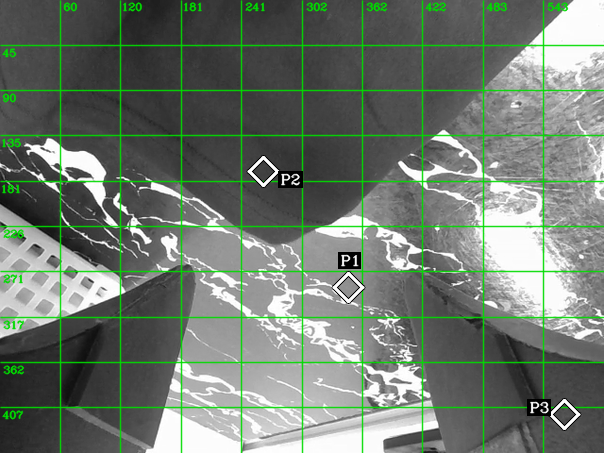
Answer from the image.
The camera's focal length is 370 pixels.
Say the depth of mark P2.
141 millimeters
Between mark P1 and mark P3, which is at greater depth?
mark P1
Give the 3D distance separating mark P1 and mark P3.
157 millimeters
